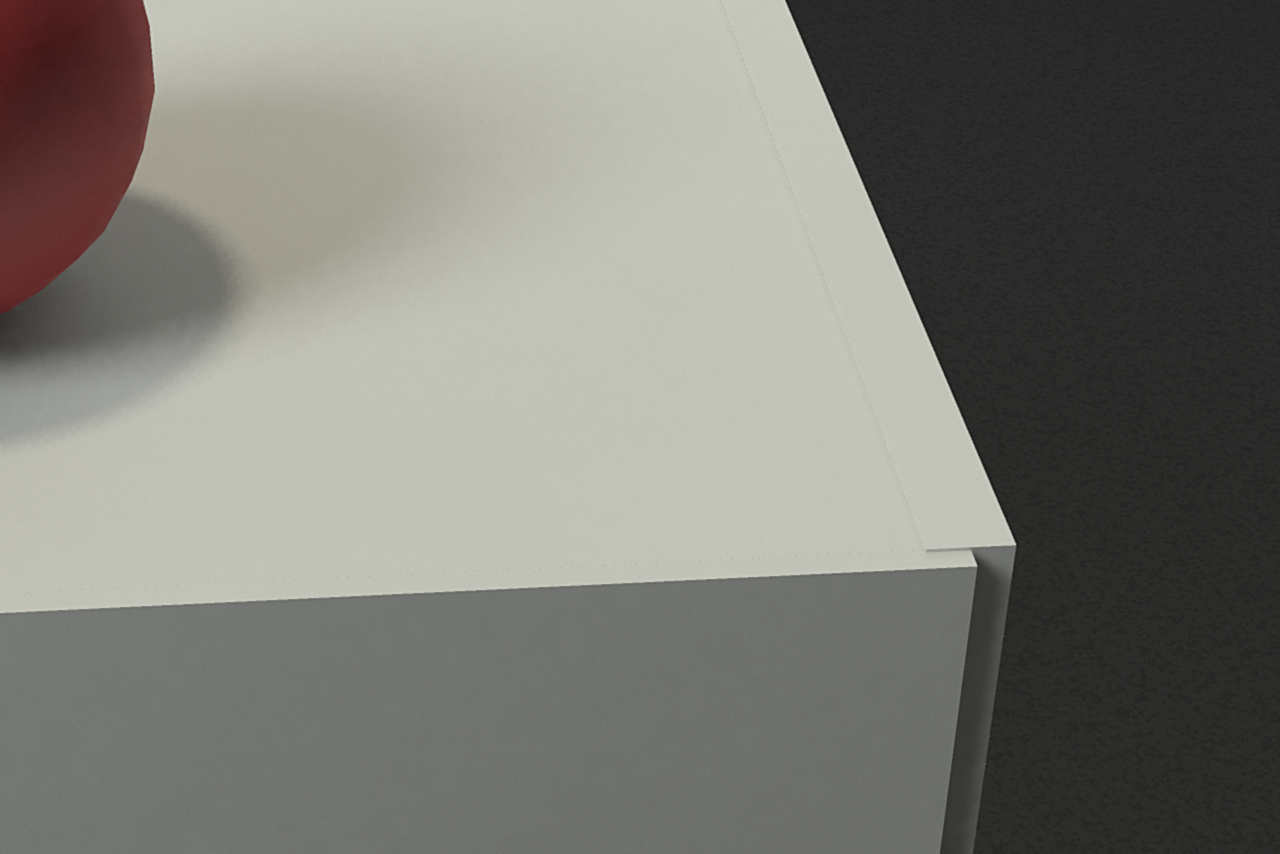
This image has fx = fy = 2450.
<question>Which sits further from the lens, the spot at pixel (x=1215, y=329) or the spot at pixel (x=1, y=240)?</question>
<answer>the spot at pixel (x=1215, y=329)</answer>
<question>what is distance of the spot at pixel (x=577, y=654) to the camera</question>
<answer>around 314 millimetres</answer>
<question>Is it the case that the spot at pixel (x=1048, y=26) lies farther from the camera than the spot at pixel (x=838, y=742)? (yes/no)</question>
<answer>yes</answer>
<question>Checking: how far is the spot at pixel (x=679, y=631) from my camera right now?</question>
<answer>around 314 millimetres</answer>
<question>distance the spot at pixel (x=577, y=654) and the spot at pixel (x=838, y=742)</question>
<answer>around 39 millimetres</answer>
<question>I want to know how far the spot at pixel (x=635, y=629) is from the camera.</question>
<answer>around 313 millimetres</answer>
